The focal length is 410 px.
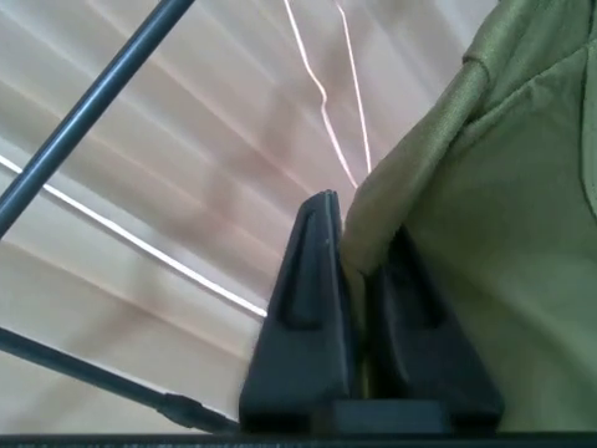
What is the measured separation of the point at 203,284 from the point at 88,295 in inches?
8.04

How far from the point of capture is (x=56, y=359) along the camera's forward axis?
0.431 m

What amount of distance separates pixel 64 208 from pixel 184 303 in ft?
0.920

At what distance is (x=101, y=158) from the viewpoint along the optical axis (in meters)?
0.690

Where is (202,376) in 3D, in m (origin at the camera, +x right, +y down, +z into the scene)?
(-0.211, 0.334, 0.891)

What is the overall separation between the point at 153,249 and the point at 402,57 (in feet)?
2.040

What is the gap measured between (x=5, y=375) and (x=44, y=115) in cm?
47.6

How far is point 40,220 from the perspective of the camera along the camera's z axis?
2.279 feet

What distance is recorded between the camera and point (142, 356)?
2.707 ft

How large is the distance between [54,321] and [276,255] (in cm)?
42.5

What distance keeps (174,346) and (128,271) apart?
0.624 ft

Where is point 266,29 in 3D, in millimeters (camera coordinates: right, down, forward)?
(-56, -342, 711)

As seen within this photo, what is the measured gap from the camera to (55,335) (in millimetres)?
748

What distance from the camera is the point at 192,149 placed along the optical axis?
740 millimetres

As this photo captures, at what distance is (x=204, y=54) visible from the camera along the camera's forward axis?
2.282 ft

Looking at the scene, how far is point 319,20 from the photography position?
2.406 ft

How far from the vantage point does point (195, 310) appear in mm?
838

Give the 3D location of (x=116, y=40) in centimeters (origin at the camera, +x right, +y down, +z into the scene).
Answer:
(-28.7, -28.9, 64.4)
